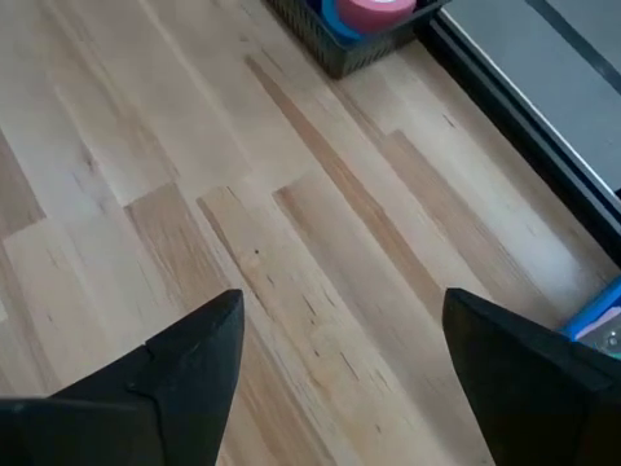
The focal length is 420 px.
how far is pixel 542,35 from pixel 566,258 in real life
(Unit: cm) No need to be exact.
Approximately 162 centimetres.
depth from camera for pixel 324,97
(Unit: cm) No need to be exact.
Looks like 33 centimetres.
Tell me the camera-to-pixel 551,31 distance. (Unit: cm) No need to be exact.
Close to 157 centimetres.
